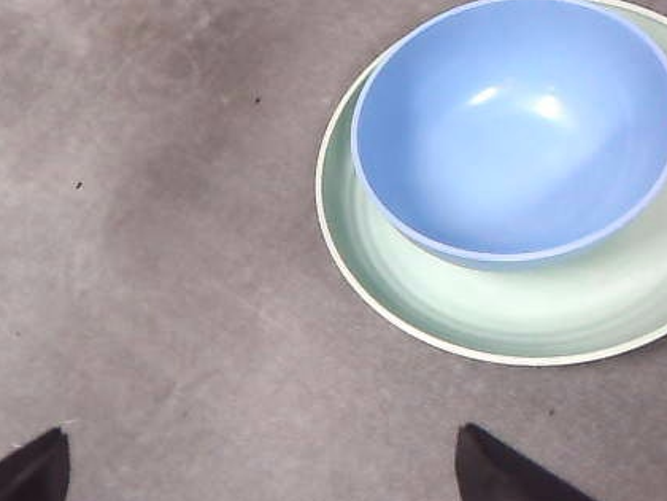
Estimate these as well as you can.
<question>Direction to move the blue bowl near <520, 124> so it's aligned with the gripper (right/left, image frame)? Return JSON.</question>
<answer>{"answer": "left"}</answer>
<question>gripper stays still: does the green plate near <596, 304> need to go right to line up with it? Return JSON.</question>
<answer>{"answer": false}</answer>
<question>If the robot picked up the blue bowl near <520, 124> and carried it over to the green plate near <596, 304>, would it move up or down in the image? Return JSON.</question>
<answer>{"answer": "down"}</answer>
<question>Is it true that advancing the gripper 8 cm would make its fingertips undershoot the green plate near <596, 304>? Return JSON.</question>
<answer>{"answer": true}</answer>
